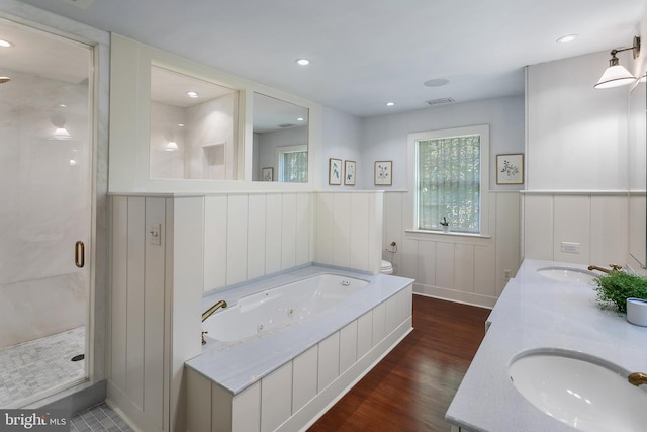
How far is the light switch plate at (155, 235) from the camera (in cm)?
179.7
